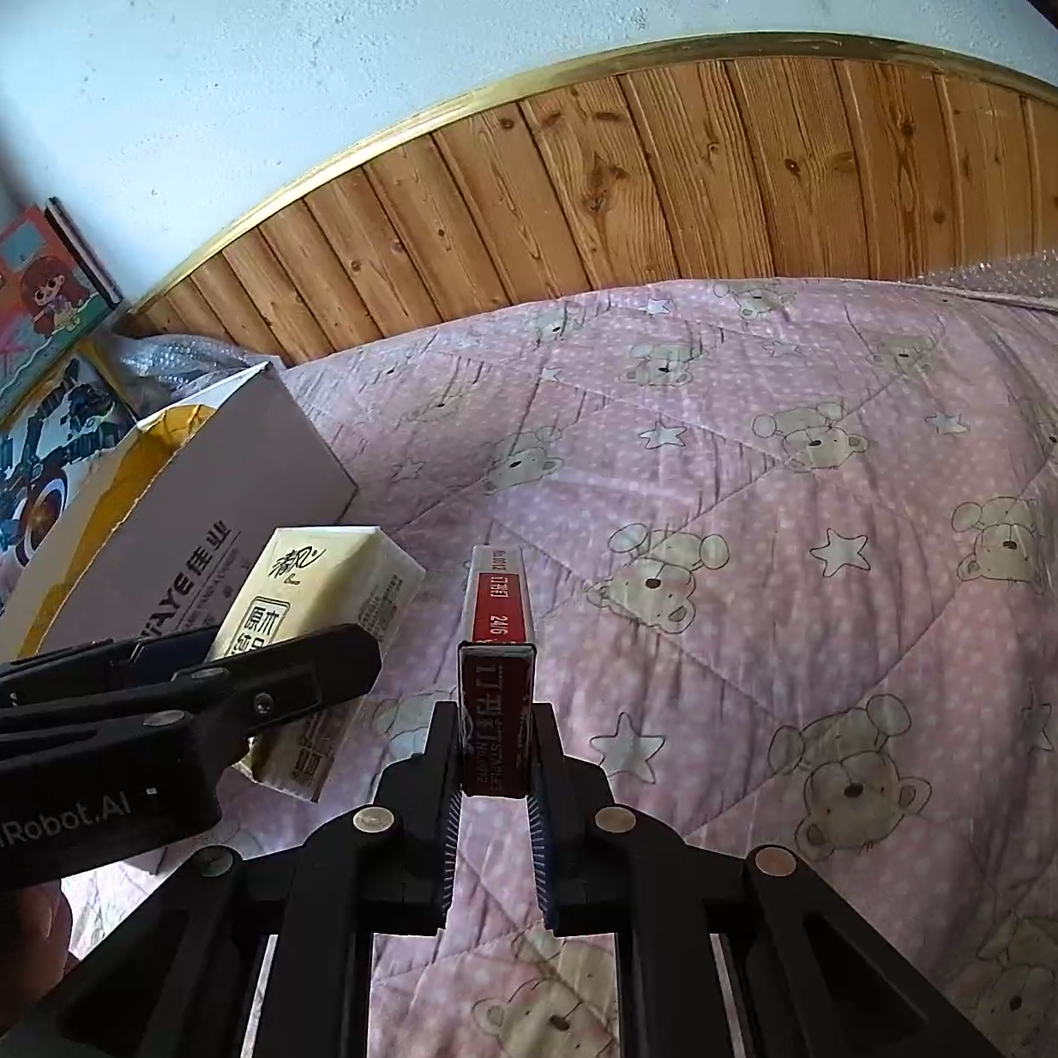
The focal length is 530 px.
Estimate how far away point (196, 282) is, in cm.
59.9
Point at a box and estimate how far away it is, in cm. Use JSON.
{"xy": [497, 652], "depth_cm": 9.7}
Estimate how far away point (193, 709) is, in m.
0.085
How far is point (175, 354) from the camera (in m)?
0.667
